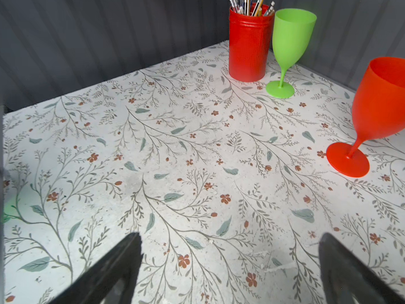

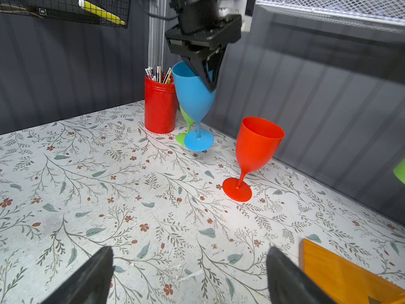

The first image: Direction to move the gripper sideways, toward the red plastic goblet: right.
